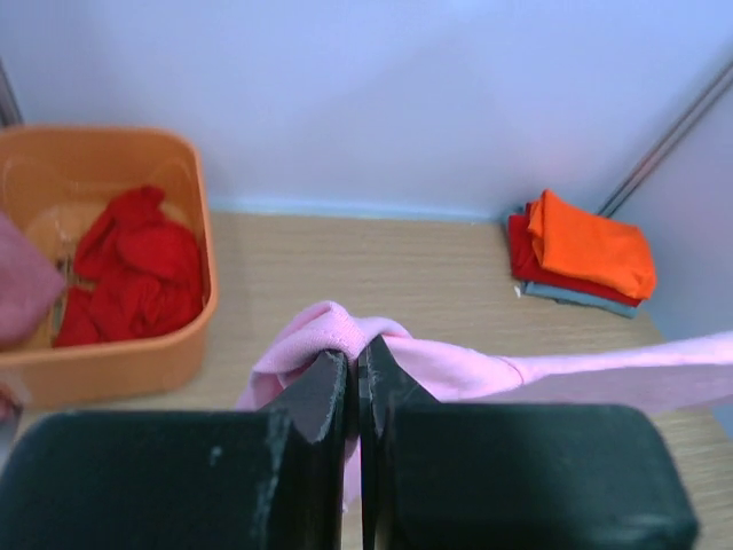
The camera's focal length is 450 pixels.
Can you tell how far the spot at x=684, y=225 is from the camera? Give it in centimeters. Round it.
about 92 centimeters

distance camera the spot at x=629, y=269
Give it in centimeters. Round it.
about 87 centimeters

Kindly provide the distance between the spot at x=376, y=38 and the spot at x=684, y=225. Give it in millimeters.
about 734 millimeters

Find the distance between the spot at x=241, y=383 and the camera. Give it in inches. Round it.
about 25 inches

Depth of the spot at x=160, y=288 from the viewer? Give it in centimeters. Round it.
about 60 centimeters

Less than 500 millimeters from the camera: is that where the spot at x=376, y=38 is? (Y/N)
N

